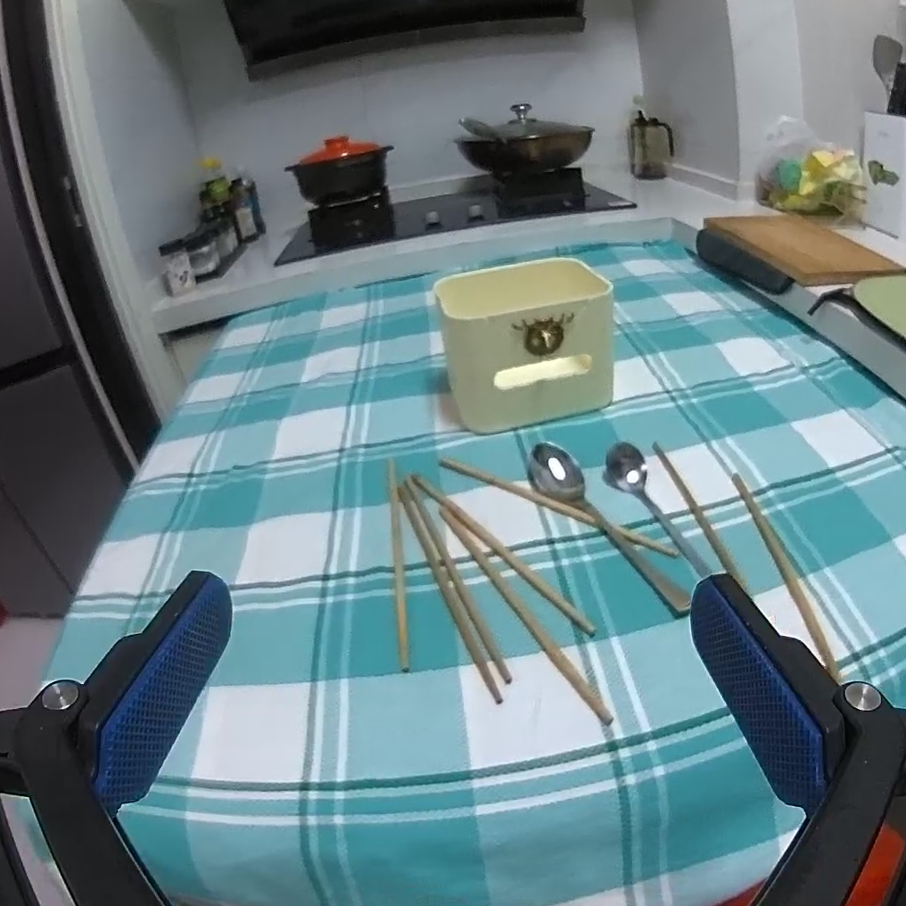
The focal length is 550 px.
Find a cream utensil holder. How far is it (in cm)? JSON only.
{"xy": [529, 335], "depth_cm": 48.2}
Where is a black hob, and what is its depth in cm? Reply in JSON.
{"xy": [374, 218], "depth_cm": 114.2}
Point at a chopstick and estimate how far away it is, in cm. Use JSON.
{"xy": [523, 492], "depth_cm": 44.8}
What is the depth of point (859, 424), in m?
0.442
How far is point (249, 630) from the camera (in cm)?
36.1
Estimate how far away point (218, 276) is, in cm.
103.6
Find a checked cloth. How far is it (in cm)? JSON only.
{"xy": [330, 794], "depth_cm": 24.9}
